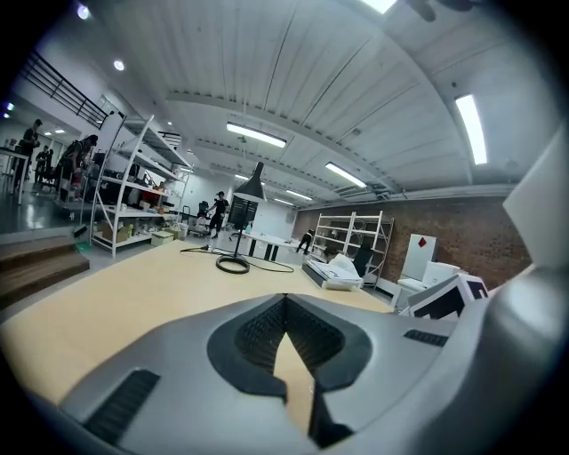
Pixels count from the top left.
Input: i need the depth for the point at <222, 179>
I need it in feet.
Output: 15.6 feet
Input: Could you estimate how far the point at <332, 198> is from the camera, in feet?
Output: 16.5 feet
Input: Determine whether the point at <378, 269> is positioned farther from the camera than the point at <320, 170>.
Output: no
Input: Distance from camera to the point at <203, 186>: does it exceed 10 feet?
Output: yes
